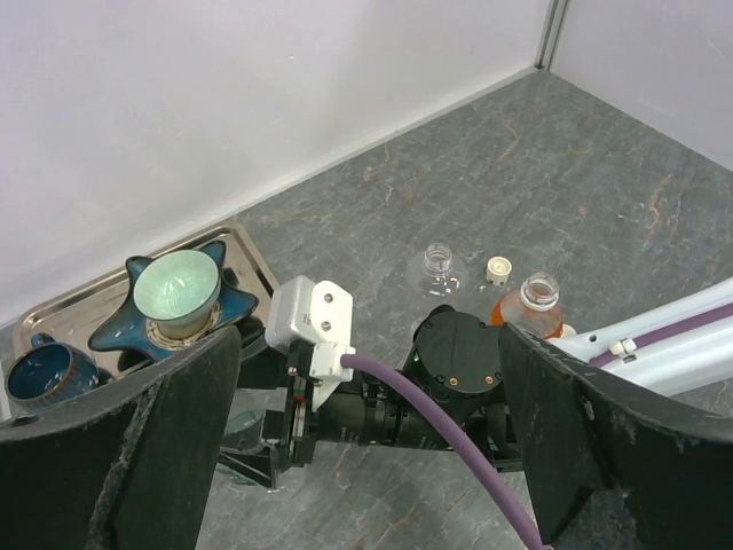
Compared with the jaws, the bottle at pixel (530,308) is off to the right.
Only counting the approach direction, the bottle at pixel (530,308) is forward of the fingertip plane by 5.5 inches.
